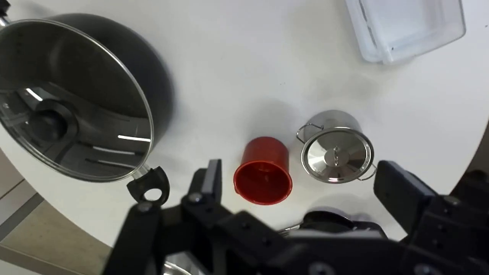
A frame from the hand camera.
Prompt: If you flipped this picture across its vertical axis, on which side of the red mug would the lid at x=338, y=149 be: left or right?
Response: left

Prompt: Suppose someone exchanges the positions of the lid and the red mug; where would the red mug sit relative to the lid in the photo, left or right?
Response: right

